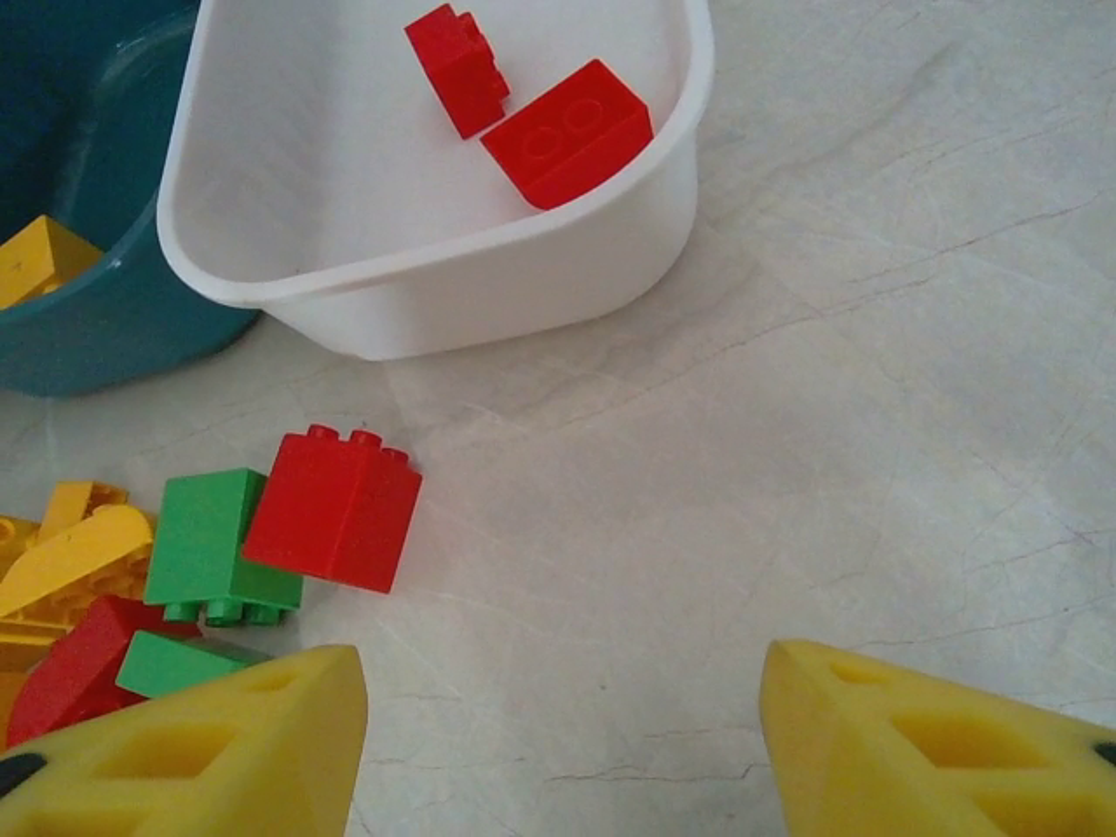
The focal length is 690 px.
**Tell me the width of the red lego at (333, 508) in the real world. Report lengths in centimetres.**
4.3

**What's the spatial distance between the white tub at (523, 290) and the red lego at (333, 508)? Report lengths in centimetres.**
7.9

